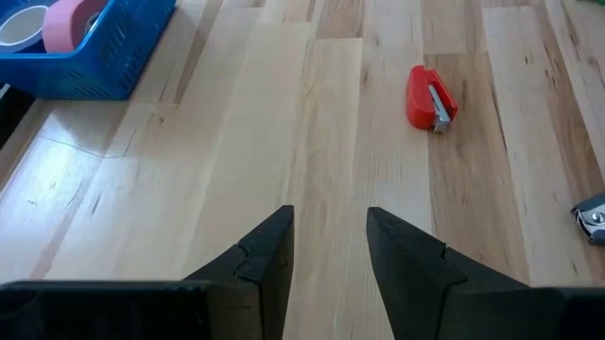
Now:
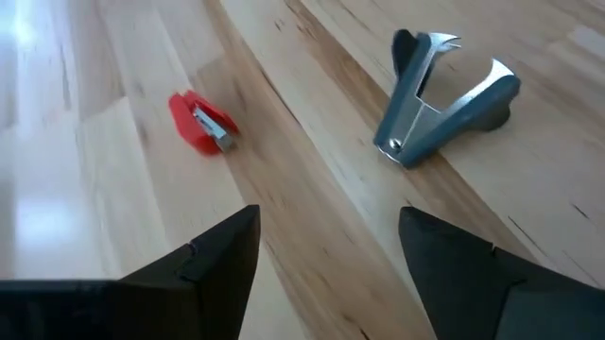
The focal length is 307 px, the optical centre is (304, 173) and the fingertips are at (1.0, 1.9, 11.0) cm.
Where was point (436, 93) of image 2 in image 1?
out of view
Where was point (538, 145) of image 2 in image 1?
out of view
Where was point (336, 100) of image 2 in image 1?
[549, 152]
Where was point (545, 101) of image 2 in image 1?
out of view
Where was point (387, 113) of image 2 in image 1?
[598, 194]
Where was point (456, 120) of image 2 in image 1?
out of view
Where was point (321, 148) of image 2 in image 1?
[516, 180]
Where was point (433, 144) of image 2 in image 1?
out of view
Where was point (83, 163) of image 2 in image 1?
[305, 71]
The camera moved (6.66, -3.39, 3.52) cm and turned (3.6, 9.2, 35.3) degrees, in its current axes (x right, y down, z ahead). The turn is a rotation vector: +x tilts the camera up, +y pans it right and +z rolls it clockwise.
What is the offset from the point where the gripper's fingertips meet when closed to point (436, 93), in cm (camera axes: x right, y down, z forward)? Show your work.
Same point in image 1: out of view, so can't triangulate
Depth by eye ~ 14.5 cm
Right of the camera = (x - centre x) * depth / focal length = (436 - 304) * 14.5 / 307 = 6.2 cm
Down from the camera = (y - centre y) * depth / focal length = (93 - 173) * 14.5 / 307 = -3.8 cm
From the fingertips = (right, down, depth) - fingertips = (6.2, -3.8, 14.5) - (1.0, 1.9, 11.0) = (5.2, -5.7, 3.5) cm
Would closing now pinch that exact spot? no
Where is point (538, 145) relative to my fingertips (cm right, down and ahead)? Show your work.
Same point in image 1: out of view, so can't triangulate
Depth by eye ~ 12.3 cm
Right of the camera = (x - centre x) * depth / focal length = (538 - 304) * 12.3 / 307 = 9.4 cm
Down from the camera = (y - centre y) * depth / focal length = (145 - 173) * 12.3 / 307 = -1.1 cm
From the fingertips = (right, down, depth) - fingertips = (9.4, -1.1, 12.3) - (1.0, 1.9, 11.0) = (8.4, -3.0, 1.3) cm
Would closing now pinch that exact spot? no
